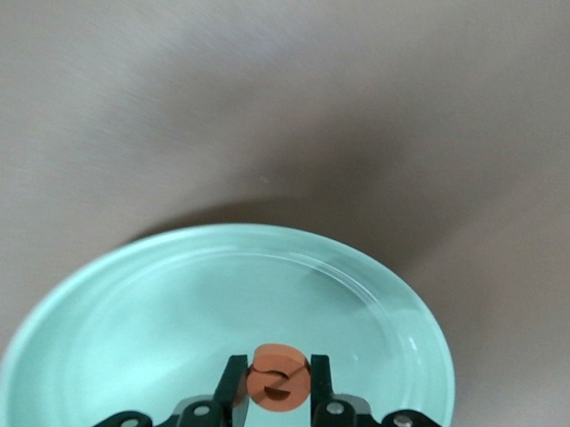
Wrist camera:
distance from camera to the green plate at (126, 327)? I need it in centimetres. about 17.3 cm
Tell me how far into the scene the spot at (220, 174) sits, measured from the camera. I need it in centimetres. about 16.4 cm
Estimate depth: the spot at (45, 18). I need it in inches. about 5.7 in
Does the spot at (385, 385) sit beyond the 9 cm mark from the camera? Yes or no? yes
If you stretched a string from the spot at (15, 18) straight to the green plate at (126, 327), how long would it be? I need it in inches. about 4.8 in
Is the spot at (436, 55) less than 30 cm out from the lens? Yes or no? yes
